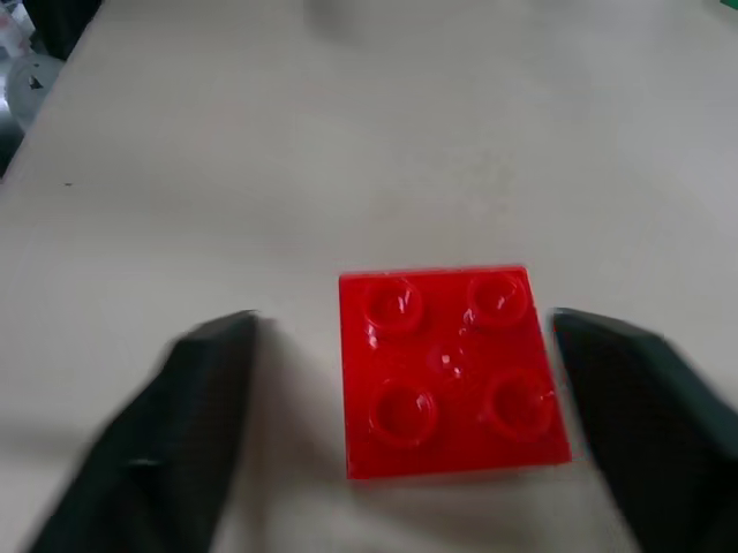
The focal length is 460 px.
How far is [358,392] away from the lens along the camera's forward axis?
0.077 meters

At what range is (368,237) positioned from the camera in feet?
0.376

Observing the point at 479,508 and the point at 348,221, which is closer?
the point at 479,508

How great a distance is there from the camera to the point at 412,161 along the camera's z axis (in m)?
0.128

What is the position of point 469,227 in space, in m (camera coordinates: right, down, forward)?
(0.028, -0.012, 0.118)

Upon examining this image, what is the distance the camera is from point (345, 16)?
0.520 feet

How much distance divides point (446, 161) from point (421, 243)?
29 mm

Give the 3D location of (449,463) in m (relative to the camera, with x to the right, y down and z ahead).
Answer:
(0.013, 0.030, 0.071)

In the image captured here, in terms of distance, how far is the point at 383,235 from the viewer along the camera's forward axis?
11.5cm

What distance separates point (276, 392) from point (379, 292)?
0.032 m

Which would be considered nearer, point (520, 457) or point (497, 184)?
point (520, 457)

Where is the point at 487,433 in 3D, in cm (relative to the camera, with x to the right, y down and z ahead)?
(2.0, 2.6, 7.4)

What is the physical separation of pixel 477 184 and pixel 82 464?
0.351 feet

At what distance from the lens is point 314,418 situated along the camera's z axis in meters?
0.092

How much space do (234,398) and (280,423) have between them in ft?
0.045

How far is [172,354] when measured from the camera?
0.074 meters

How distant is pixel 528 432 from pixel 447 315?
0.024 metres

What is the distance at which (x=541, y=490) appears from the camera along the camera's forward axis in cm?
8.3

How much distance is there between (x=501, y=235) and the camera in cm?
11.7
